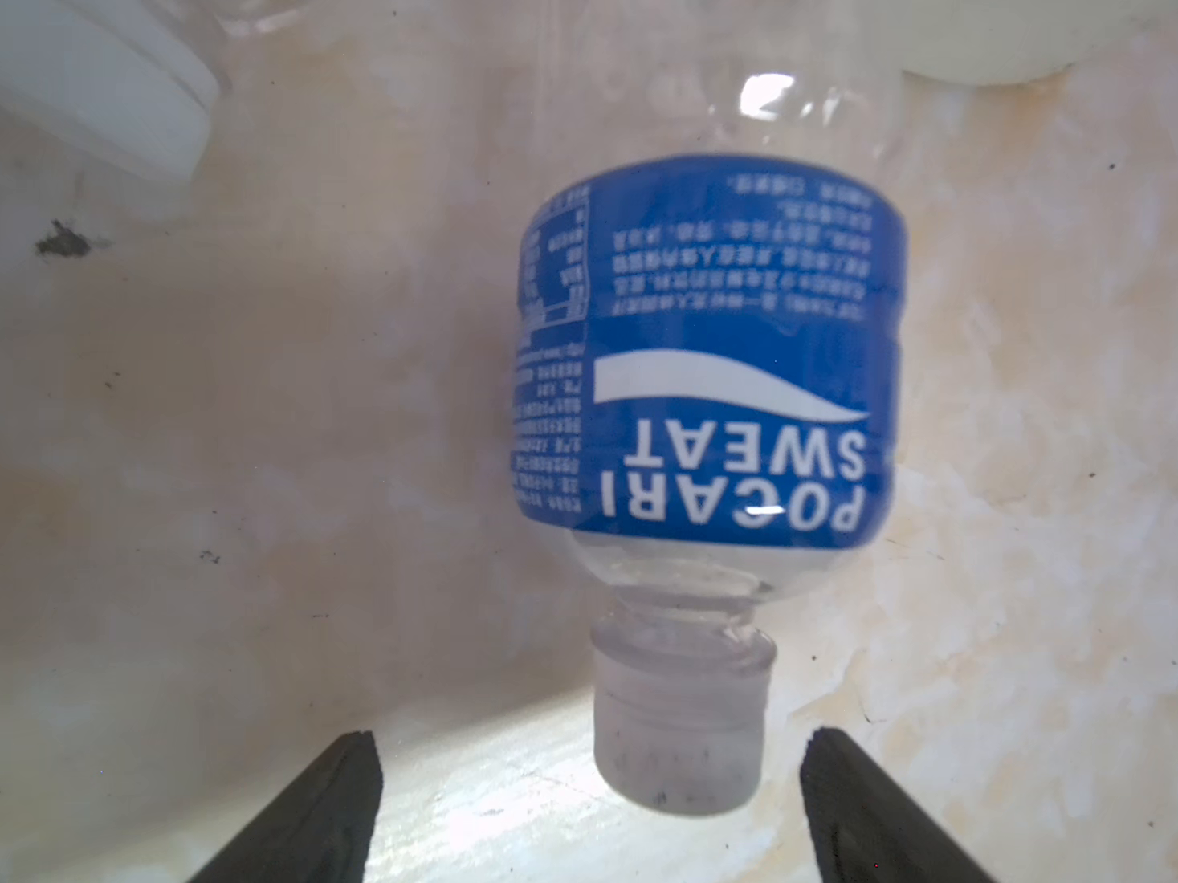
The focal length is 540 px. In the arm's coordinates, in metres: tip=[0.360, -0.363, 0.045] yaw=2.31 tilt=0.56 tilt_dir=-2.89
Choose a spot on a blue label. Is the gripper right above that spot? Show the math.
Blue label: at (707, 367)
Where the gripper would land: (584, 766)
Offset right in the image ~ 0.006 m
Offset up in the image ~ 0.060 m
Image right, in the arm's axes = (cos(yaw), sin(yaw)) = (cos(2.31), sin(2.31)) = (-0.674, 0.739)
Image up, in the arm's axes = (-sin(yaw), cos(yaw)) = (-0.739, -0.674)
Move = offset right * image right + offset up * image up = 0.006 * (-0.674, 0.739) + 0.060 * (-0.739, -0.674) = (-0.048, -0.036) m
Target = tip + move = (0.360, -0.363) + (-0.048, -0.036) = (0.312, -0.399) m
Length of the move = sqrt((-0.048)**2 + (-0.036)**2) = 0.060 m
Lined up (within 0.02 m)? 0.060 >= 0.02, so no
